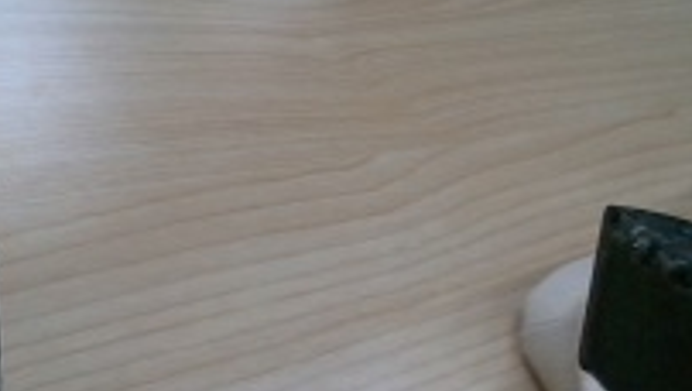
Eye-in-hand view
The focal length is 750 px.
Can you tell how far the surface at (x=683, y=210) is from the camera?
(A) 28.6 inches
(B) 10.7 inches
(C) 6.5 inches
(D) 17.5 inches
(B) 10.7 inches
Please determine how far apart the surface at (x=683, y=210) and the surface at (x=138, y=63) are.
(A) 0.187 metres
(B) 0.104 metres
(A) 0.187 metres
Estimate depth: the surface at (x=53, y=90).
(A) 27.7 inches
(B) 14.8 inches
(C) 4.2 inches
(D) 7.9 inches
(D) 7.9 inches
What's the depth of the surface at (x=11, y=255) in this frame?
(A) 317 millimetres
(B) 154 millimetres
(B) 154 millimetres
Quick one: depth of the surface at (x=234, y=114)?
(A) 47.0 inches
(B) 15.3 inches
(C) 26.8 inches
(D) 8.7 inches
(D) 8.7 inches
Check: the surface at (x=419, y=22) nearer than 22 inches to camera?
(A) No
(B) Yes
(B) Yes
